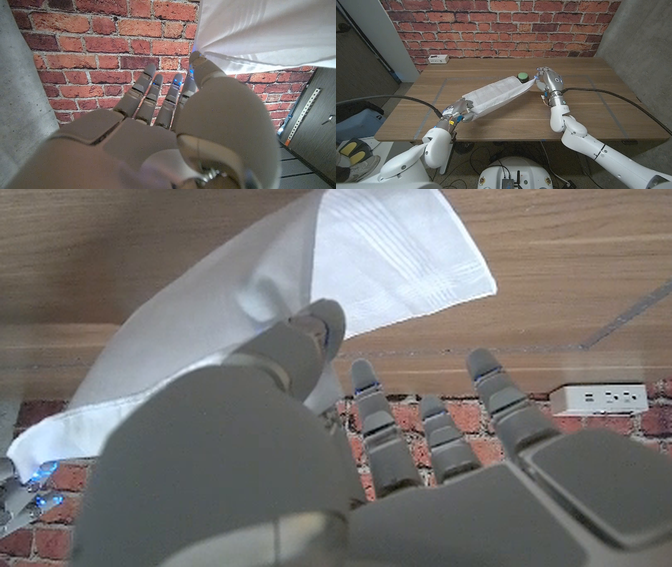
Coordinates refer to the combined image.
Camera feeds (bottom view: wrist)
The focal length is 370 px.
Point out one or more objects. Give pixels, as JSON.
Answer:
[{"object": "handkerchief", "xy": [367, 241]}]

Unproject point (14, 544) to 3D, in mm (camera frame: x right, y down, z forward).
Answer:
(-727, 348, 837)

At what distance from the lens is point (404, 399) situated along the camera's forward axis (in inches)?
31.01

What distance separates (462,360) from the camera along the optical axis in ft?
1.839

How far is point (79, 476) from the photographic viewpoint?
0.845 m

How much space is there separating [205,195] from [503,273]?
250 mm

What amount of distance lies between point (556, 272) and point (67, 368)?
733mm

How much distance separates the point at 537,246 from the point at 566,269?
53 mm

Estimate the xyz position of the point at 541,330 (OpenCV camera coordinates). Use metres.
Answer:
(0.251, -0.052, 0.448)

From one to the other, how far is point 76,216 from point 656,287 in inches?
19.20

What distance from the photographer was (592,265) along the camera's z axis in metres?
0.314

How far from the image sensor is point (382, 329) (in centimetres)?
45.2

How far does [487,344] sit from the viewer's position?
1.606ft

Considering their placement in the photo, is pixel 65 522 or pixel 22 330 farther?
pixel 65 522

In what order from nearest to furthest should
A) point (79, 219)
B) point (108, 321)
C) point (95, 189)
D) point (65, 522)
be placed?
point (95, 189), point (79, 219), point (108, 321), point (65, 522)

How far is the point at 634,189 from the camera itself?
0.233m

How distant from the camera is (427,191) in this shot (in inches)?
9.12

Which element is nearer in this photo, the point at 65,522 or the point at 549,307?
the point at 549,307
